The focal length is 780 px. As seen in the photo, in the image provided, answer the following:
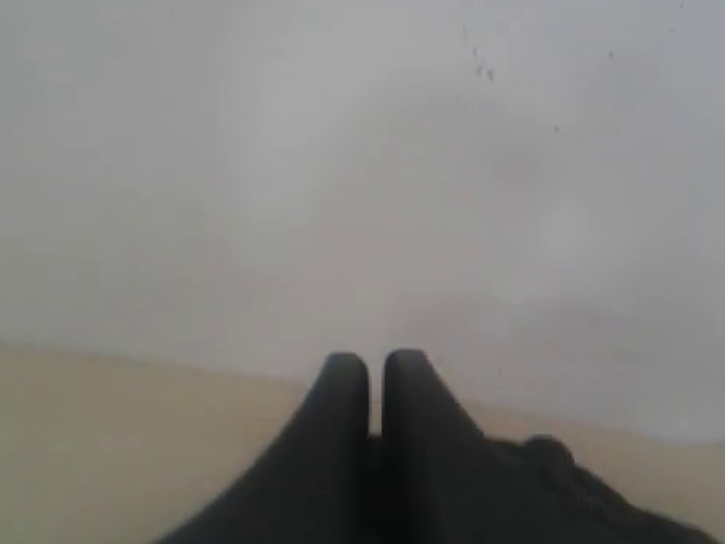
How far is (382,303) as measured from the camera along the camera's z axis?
2.140 feet

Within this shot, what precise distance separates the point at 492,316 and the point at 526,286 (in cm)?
4.0

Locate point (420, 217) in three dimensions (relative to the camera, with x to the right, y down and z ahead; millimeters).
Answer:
(45, -42, 603)

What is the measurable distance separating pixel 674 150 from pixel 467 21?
0.656 feet

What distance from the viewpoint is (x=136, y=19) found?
0.539 meters

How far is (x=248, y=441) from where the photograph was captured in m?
0.620

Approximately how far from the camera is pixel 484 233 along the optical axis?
24.15 inches

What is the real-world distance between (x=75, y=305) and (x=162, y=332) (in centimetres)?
7.3

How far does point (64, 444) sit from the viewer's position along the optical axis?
58.2 cm

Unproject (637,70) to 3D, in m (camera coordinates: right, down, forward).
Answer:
(0.192, -0.140, 0.539)

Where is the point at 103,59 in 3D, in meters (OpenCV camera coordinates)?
(-0.183, -0.150, 0.553)

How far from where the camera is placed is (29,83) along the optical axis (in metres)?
0.565

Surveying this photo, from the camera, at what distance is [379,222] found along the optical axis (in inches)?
23.92

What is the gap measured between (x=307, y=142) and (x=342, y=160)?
2.9 cm

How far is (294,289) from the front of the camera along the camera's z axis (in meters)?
0.648

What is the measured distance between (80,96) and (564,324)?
427 mm

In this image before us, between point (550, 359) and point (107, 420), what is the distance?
37.1cm

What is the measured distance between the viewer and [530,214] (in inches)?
23.77
